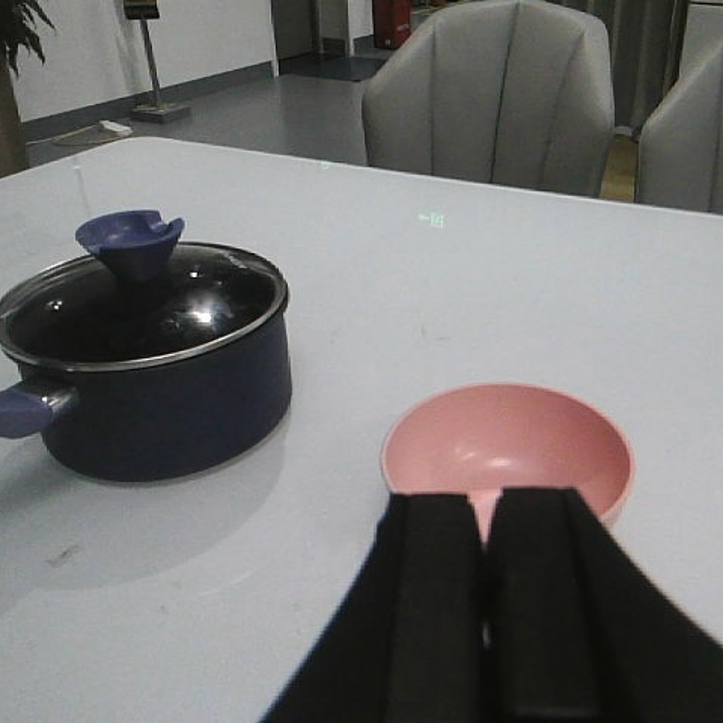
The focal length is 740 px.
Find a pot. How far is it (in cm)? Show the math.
Pixel: (145, 342)
Opposite edges: (140, 211), (140, 479)
Size in the image = 479 − 211 = 268 px
Physical size ≈ 16.8 cm
Depth = focal length × physical size ÷ size in the image = 740 × 16.8 ÷ 268 = 46.4 cm
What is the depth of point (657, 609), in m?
0.08
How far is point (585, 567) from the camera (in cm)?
9.0
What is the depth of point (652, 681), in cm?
7.0
